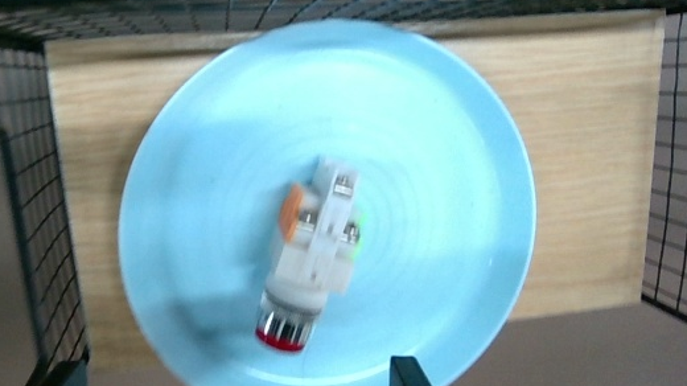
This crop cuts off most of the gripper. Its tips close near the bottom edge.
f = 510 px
lateral gap from the jaws to the light blue plate seen at (365,94) = 51 mm to the right
up/down move to align with the light blue plate seen at (365,94) (tool frame) = 93 mm up
the light blue plate seen at (365,94) forward distance from tips along the tool axis = 74 mm
